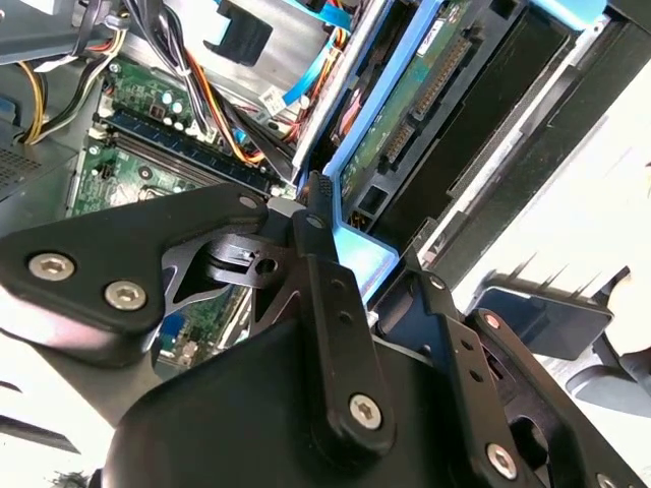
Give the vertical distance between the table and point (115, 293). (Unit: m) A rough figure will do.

0.29 m

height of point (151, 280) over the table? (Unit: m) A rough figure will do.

0.29 m

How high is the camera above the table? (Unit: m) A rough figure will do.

0.35 m

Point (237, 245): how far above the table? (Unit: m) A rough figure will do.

0.26 m

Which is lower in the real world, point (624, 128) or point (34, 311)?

point (624, 128)

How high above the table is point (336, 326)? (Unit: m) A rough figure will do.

0.29 m

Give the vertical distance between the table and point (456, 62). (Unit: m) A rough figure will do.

0.22 m

